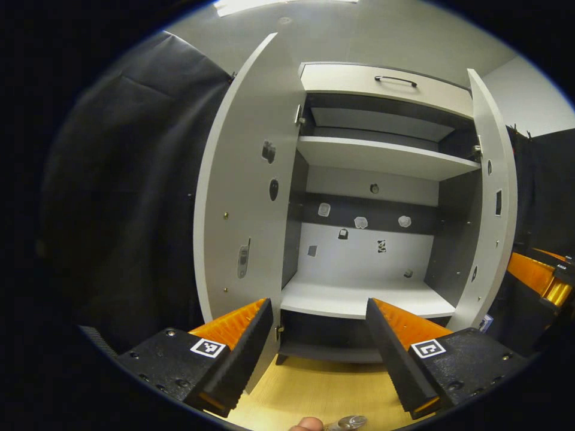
Q1. Would you say pixel (469,276) or pixel (348,216) is farther from the camera?
A1. Pixel (348,216)

Q2. What's the z-distance of the cabinet at (369,240) from the camera?
A2. 61.8 centimeters

Q3. Depth of pixel (456,321) from the viewer?
A3. 24.6 centimeters

Q4. What's the camera depth reading for pixel (394,133)?
A4. 56.6 centimeters

Q5. From where this photo was taken, how far away is pixel (345,348)?
A5. 40.7 centimeters

Q6. depth of pixel (247,147)
A6. 22.0 centimeters

